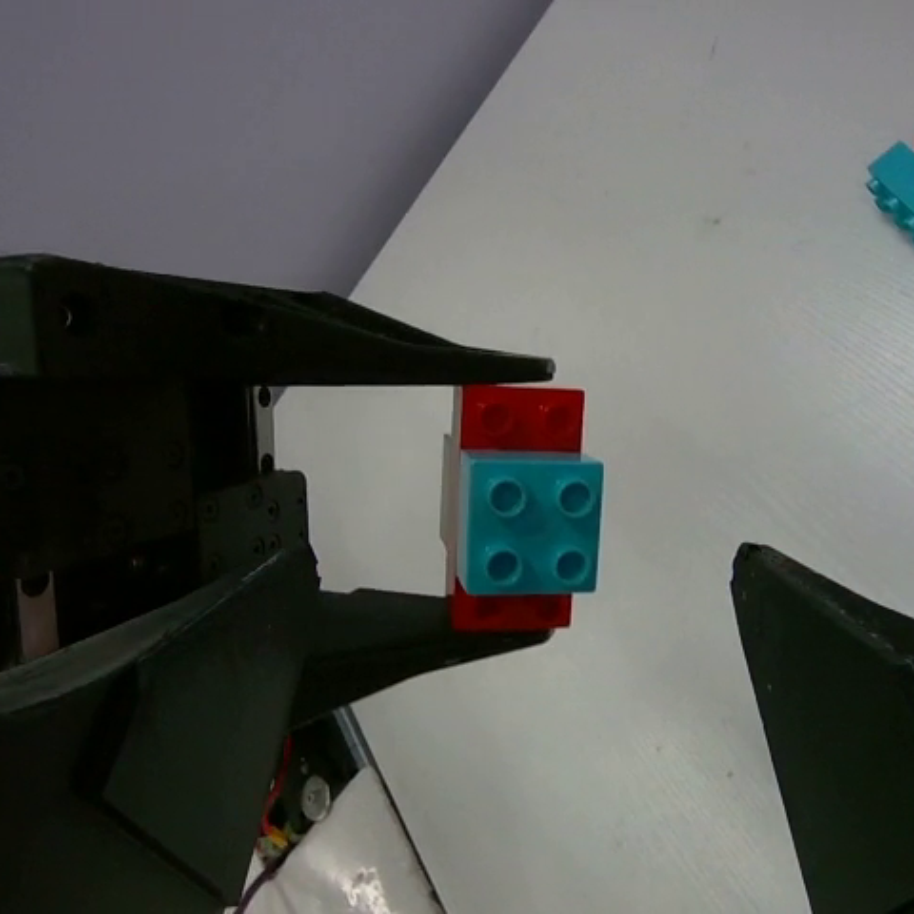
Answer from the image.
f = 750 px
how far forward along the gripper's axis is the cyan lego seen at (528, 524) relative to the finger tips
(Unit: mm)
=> About 20 mm, forward only.
